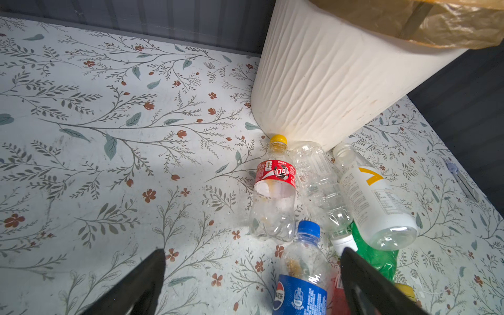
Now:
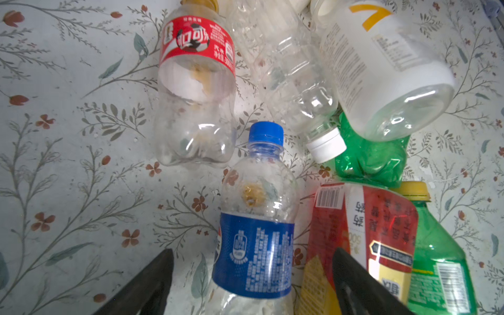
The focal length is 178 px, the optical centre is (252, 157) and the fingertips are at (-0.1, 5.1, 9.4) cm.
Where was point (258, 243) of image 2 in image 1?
[310, 298]
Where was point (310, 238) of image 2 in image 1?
[332, 311]
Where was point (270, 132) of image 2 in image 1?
[312, 228]
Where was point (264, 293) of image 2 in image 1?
out of view
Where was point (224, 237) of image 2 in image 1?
[286, 290]
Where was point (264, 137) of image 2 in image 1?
[308, 230]
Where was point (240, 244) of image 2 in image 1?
[299, 297]
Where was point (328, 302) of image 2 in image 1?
out of view
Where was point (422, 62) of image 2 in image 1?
[398, 212]
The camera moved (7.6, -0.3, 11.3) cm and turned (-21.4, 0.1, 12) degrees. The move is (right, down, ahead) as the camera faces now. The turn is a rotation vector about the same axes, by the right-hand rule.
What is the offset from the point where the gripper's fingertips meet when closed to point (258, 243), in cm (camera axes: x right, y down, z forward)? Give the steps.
Same point in image 1: (310, 298)
Lens distortion: small
With the camera's turn undone = (310, 298) rotated by (21.4, -0.1, -12) degrees = (317, 200)
Shift in x = 317 − 258 = 59 px
Pixels from centre = 317 − 252 = 65 px
Depth = (focal length × move right − pixels from centre × move ahead) ÷ shift = (178 × 7.6 − 65 × 11.3) ÷ 59 = (1352.8 − 734.5) ÷ 59 = 618.3 ÷ 59 = 10.5 cm
Right of the camera ≈ 0.4 cm
Down from the camera ≈ 4.7 cm
Offset = (right, down, depth) − fingertips = (0.4, 4.7, 10.5) − (-0.1, 5.1, 9.4) = (0.5, -0.4, 1.1) cm
Would closing now pinch that exact spot? maybe
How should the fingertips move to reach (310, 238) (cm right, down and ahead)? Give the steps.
Same point in image 1: (332, 311)
Lens distortion: small, but non-square pixels can throw off triangulation
Estimated depth ≈ 15.8 cm
Right of the camera ≈ 5.2 cm
Down from the camera ≈ 6.7 cm
Offset = (right, down, depth) − fingertips = (5.2, 6.7, 15.8) − (-0.1, 5.1, 9.4) = (5.3, 1.6, 6.4) cm
Would closing now pinch that exact spot? no
